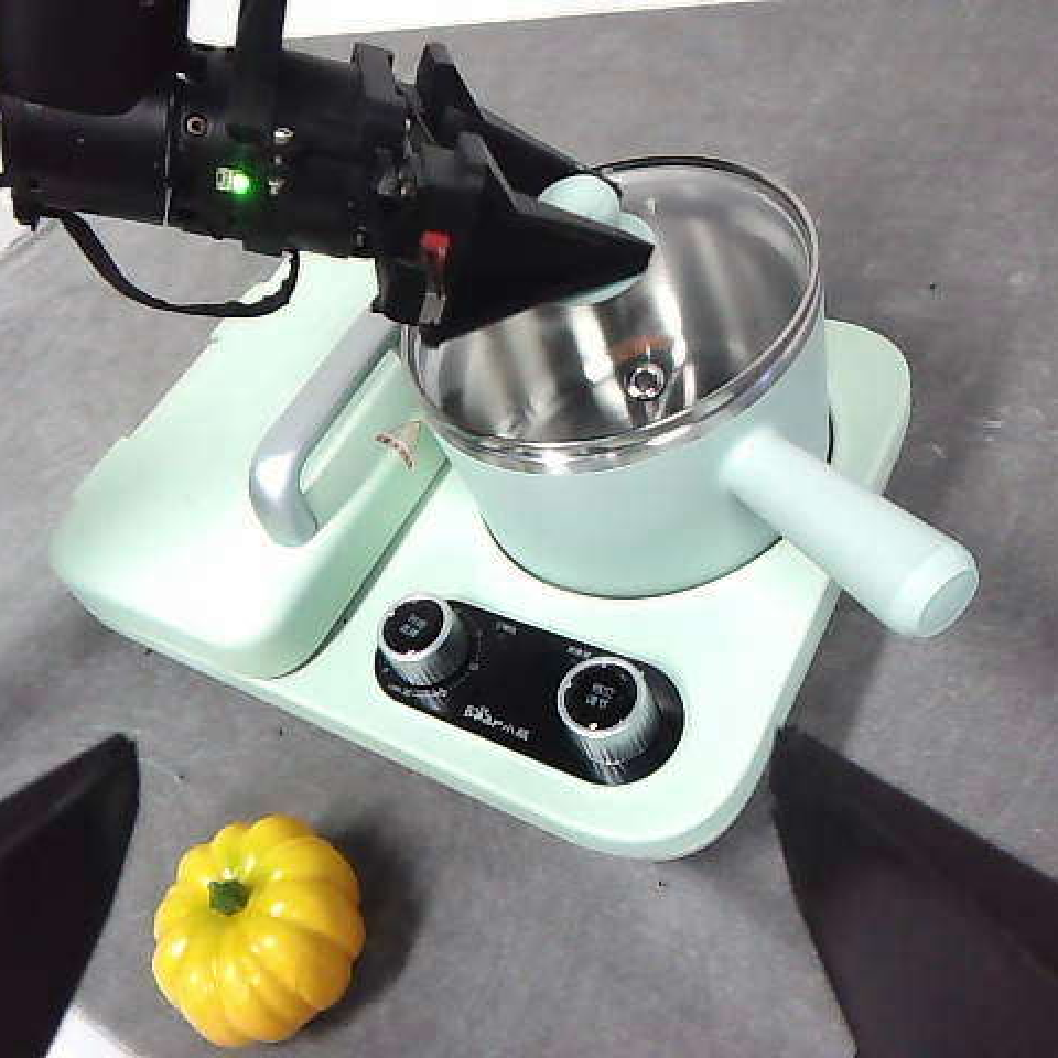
A gripper closing on the knob seen at <424, 640> needs an opening of about 1.5 inches.
The lid seen at <596, 380> and the knob seen at <424, 640> are 4.9 inches apart.
The estimated depth of the yellow pumpkin seen at <256, 926> from the camera is 14.4 inches.
